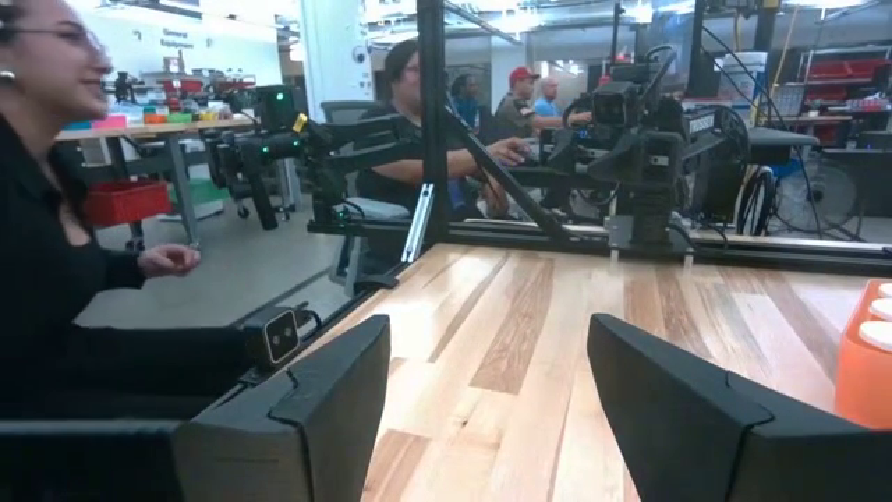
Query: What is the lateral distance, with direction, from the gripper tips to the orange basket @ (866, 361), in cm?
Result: 31.2 cm right, roughly.
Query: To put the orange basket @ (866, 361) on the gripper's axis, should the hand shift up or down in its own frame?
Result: Move down.
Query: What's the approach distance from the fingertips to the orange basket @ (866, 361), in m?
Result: 0.198 m along the approach axis.
